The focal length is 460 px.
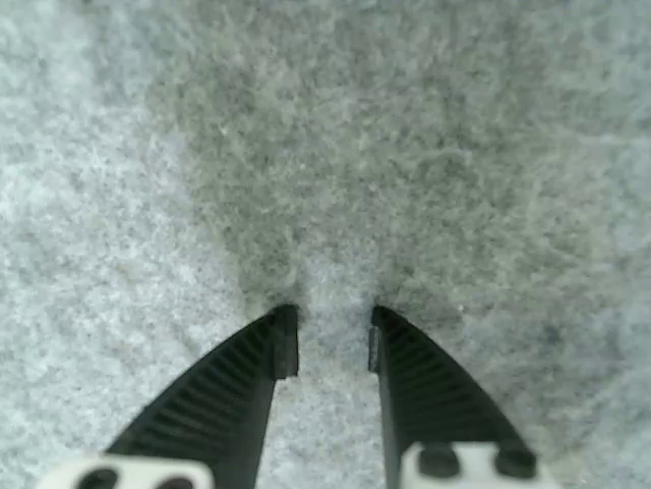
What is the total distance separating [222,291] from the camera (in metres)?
0.116

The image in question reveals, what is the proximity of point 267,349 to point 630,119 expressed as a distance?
94 millimetres

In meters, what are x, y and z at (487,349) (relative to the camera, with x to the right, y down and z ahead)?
(0.046, 0.029, 0.130)

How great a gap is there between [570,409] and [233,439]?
0.370 ft

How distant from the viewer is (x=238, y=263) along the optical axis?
4.41 inches

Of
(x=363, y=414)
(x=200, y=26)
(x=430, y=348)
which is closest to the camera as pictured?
(x=200, y=26)

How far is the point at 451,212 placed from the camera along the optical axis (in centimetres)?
10.7

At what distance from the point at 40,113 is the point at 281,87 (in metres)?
0.049

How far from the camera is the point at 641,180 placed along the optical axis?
0.106 metres

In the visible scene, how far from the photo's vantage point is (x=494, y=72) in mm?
92

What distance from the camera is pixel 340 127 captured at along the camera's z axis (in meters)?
0.096

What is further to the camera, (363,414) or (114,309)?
(363,414)

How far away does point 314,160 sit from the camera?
0.100 meters

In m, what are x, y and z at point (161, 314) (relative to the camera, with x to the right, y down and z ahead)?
(-0.042, 0.018, 0.118)

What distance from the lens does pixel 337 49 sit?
0.089m

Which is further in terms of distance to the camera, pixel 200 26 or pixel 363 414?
pixel 363 414

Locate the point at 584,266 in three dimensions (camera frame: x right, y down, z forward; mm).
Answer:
(66, 5, 116)

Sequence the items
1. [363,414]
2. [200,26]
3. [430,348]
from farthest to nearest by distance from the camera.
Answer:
[363,414], [430,348], [200,26]

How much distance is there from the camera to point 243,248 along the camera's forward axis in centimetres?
11.0

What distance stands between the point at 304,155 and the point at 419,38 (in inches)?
1.26

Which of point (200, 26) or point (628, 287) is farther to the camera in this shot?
point (628, 287)

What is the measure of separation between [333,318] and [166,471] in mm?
59

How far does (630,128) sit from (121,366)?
137 mm
